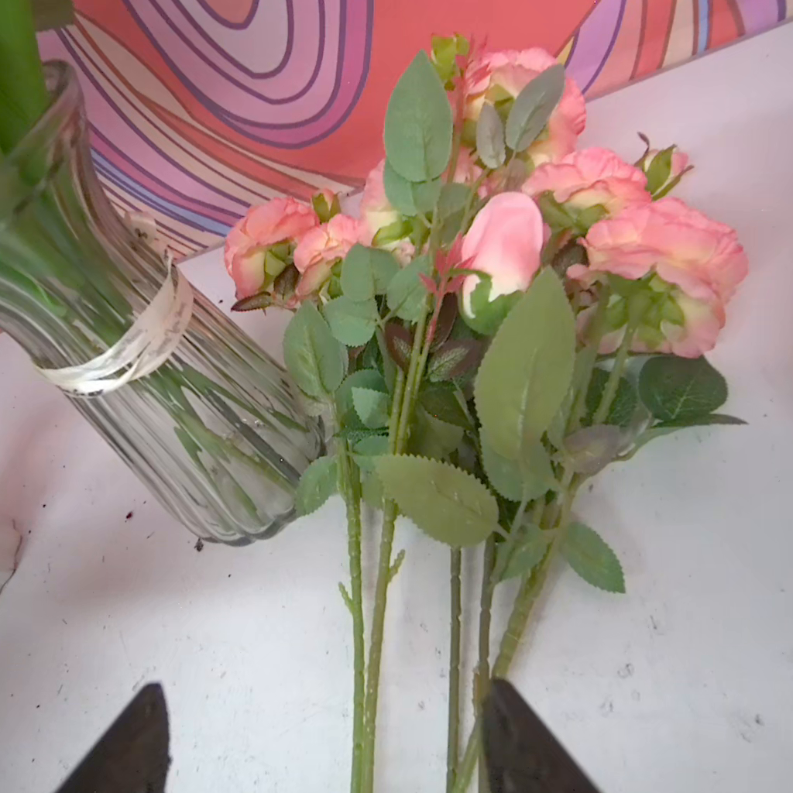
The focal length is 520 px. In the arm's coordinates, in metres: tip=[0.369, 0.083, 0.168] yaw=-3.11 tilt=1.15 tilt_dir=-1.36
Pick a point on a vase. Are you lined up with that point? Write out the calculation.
Vase: pixel (31, 253)
Where the gripper would land if it went straight down: (473, 780)
Gap right in the image: about -0.091 m
Gap up in the image: about 0.122 m
Image right, in the arm's axes = (cos(yaw), sin(yaw)) = (cos(-3.11), sin(-3.11)) = (-1.000, -0.032)
Image up, in the arm's axes = (-sin(yaw), cos(yaw)) = (0.032, -1.000)
Move = gap right * image right + gap up * image up = -0.091 * (-1.000, -0.032) + 0.122 * (0.032, -1.000) = (0.095, -0.119) m
New position = tip + move = (0.369, 0.083) + (0.095, -0.119) = (0.464, -0.036) m
Distance to move = sqrt(0.095^2 + (-0.119)^2) = 0.152 m
Lined up (within 0.02 m)? 0.152 >= 0.02, so no
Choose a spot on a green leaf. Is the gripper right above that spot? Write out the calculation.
Green leaf: pixel (444, 499)
Where the gripper would land if it went straight down: (473, 780)
Gap right in the image: about 0.010 m (measured parallel to the ground, though from here the point appears left of the landing spot)
Gap up in the image: about 0.093 m
Image right, in the arm's axes = (cos(yaw), sin(yaw)) = (cos(-3.11), sin(-3.11)) = (-1.000, -0.032)
Image up, in the arm's axes = (-sin(yaw), cos(yaw)) = (0.032, -1.000)
Move = gap right * image right + gap up * image up = 0.010 * (-1.000, -0.032) + 0.093 * (0.032, -1.000) = (-0.007, -0.093) m
New position = tip + move = (0.369, 0.083) + (-0.007, -0.093) = (0.362, -0.010) m
Distance to move = sqrt((-0.007)^2 + (-0.093)^2) = 0.093 m
Lined up (within 0.02 m)? 0.093 >= 0.02, so no
